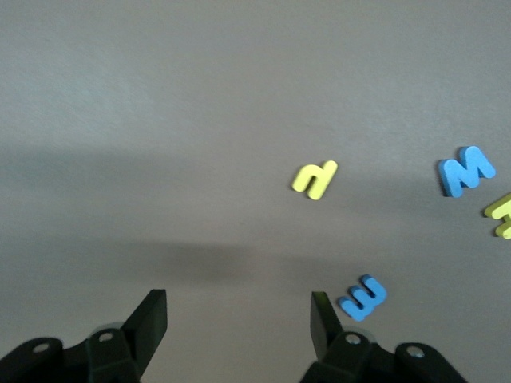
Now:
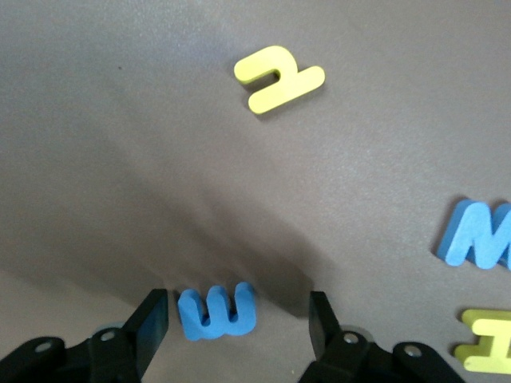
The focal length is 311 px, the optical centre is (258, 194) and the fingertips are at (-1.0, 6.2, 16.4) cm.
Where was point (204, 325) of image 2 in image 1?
[362, 308]
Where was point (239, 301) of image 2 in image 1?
[370, 286]
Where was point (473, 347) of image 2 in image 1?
[503, 225]
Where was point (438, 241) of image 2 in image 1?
[443, 188]
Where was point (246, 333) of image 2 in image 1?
[384, 300]
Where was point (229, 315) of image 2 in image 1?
[370, 296]
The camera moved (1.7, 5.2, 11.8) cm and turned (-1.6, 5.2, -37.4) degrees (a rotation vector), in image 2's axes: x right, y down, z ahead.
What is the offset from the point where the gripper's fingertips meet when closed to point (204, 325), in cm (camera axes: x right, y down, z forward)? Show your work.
In image 1: (362, 308)
Lens distortion: small
Without the rotation = (362, 308) rotated by (1.6, -5.2, 37.4) degrees = (248, 327)
Parallax in x = 248 - 204 = 44 px
Pixels from centre = 248 - 258 = -10 px
Depth = (focal length × move right - pixels from centre × move ahead) / parallax = (311 × 1.7 - (-10) × 11.8) / 44 = (528.7 - (-118)) / 44 = 646.7 / 44 = 14.7 cm
Right of the camera = (x - centre x) × depth / focal length = (204 - 258) × 14.7 / 311 = -2.6 cm
Down from the camera = (y - centre y) × depth / focal length = (325 - 194) × 14.7 / 311 = 6.2 cm
Offset = (right, down, depth) - fingertips = (-2.6, 6.2, 14.7) - (-1.0, 6.2, 16.4) = (-1.6, 0.0, -1.7) cm
Is that point where the fingertips would close? yes
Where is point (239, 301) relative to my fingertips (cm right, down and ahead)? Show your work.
In image 1: (370, 286)
Lens distortion: small
Without the rotation = (370, 286) rotated by (1.6, -5.2, 37.4) degrees = (267, 314)
Parallax in x = 267 - 239 = 28 px
Pixels from centre = 267 - 258 = 9 px
Depth = (focal length × move right - pixels from centre × move ahead) / parallax = (311 × 1.7 - 9 × 11.8) / 28 = (528.7 - 106.2) / 28 = 422.5 / 28 = 15.1 cm
Right of the camera = (x - centre x) × depth / focal length = (239 - 258) × 15.1 / 311 = -0.9 cm
Down from the camera = (y - centre y) × depth / focal length = (301 - 194) × 15.1 / 311 = 5.2 cm
Offset = (right, down, depth) - fingertips = (-0.9, 5.2, 15.1) - (-1.0, 6.2, 16.4) = (0.1, -1.0, -1.3) cm
Is that point where the fingertips would close? maybe
